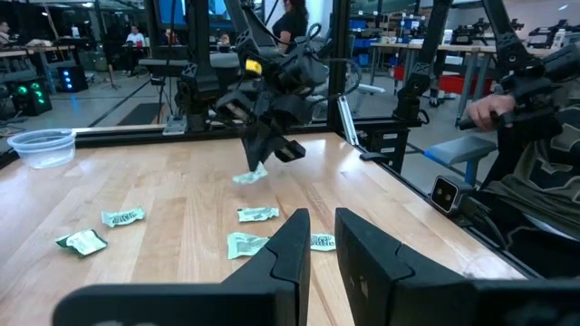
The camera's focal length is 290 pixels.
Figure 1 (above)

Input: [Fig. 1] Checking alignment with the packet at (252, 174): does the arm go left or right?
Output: Left.
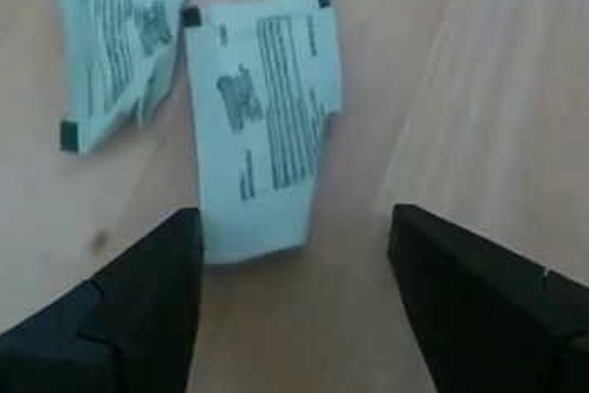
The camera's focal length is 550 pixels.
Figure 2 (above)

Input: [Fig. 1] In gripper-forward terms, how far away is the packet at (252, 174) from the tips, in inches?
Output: Around 15.4 inches.
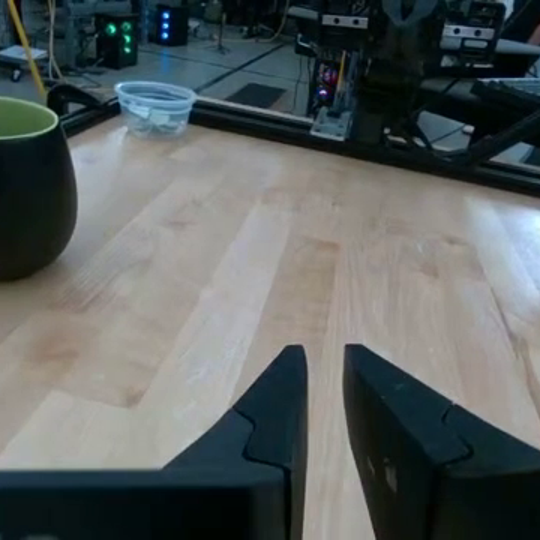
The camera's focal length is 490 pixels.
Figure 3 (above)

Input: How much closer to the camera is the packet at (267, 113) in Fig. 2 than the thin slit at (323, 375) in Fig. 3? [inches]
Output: 7.5 inches.
